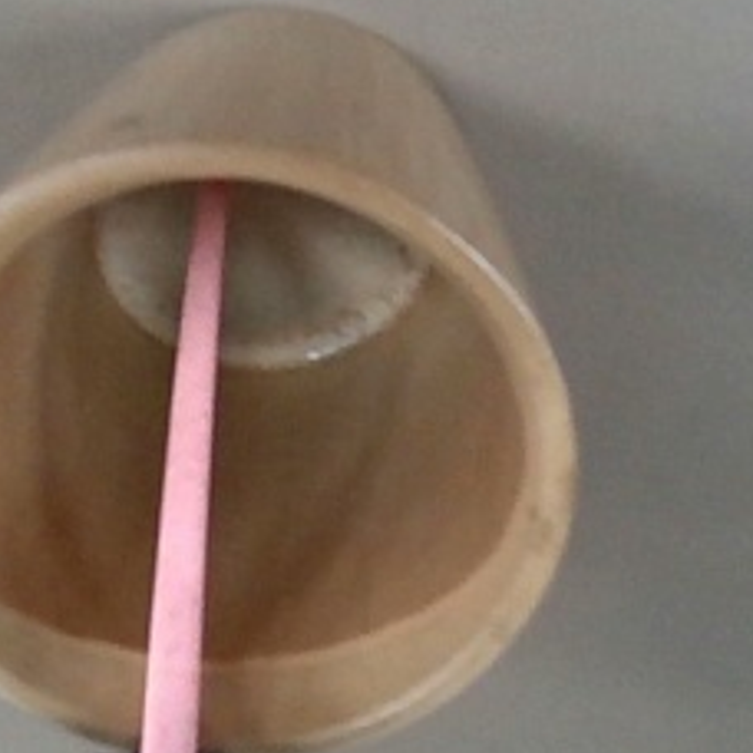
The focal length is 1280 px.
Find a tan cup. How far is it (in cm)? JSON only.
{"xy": [394, 427], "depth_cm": 21.7}
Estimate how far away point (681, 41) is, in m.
0.24
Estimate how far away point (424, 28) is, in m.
0.25
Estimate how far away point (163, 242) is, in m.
0.26
